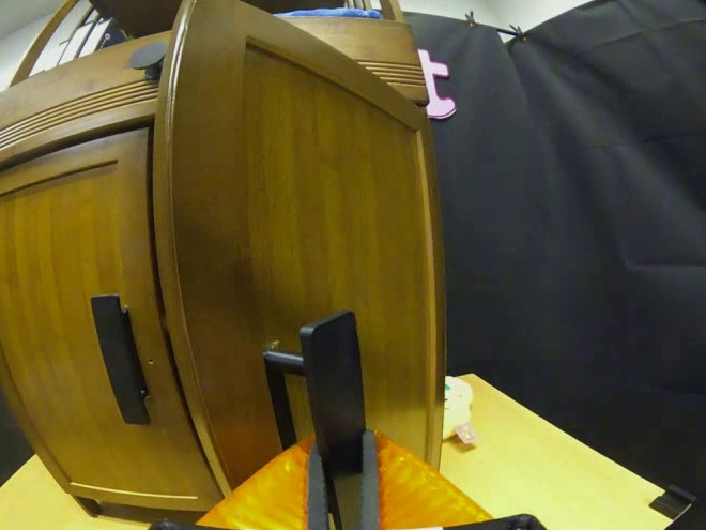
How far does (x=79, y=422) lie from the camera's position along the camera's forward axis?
27.8cm

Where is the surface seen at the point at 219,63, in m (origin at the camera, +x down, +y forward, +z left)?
(-0.109, 0.125, 0.060)

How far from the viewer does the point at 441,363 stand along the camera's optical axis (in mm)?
379

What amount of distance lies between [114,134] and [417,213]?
13.60 inches

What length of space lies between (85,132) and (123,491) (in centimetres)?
53.5

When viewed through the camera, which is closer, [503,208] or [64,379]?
[64,379]

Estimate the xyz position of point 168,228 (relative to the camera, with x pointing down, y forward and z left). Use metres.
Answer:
(-0.017, 0.114, 0.069)

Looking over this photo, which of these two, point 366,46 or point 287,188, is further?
point 366,46

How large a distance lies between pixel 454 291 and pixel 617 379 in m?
0.628

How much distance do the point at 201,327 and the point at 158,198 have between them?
0.060 m

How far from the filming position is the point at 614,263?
80.3cm

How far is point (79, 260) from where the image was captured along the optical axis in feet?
0.898

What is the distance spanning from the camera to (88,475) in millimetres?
282

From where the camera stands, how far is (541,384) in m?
1.026

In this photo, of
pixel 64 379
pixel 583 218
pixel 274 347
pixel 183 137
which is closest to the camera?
pixel 183 137

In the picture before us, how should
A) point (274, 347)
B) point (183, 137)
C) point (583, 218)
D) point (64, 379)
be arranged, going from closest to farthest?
point (183, 137)
point (274, 347)
point (64, 379)
point (583, 218)

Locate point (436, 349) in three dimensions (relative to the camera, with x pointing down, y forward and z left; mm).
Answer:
(108, 372, -97)

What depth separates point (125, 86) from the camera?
272 mm

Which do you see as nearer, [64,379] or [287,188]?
[287,188]

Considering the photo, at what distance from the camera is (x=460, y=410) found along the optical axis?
698 mm

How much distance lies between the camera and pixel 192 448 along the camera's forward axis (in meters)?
0.319

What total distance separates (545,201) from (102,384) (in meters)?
1.270

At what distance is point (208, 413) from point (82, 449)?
39.2 cm
